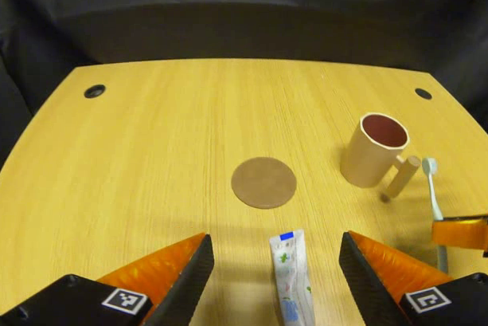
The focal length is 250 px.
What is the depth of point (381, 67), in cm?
70.6
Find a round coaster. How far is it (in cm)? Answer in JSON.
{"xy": [262, 177], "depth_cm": 35.1}
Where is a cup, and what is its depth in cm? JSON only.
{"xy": [365, 169], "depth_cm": 32.7}
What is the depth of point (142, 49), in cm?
56.5
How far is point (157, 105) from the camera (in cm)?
44.9
